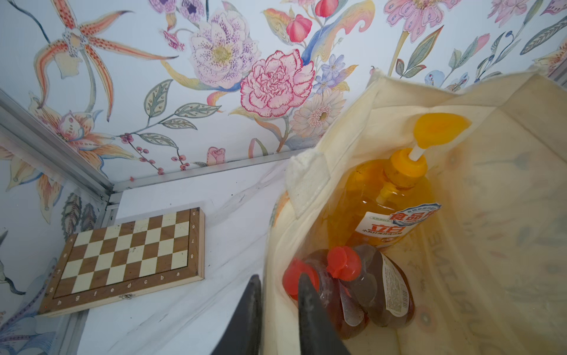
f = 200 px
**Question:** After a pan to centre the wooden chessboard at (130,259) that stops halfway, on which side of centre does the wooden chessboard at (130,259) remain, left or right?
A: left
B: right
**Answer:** A

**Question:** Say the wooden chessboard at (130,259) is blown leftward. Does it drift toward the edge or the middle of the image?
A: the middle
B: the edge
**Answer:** B

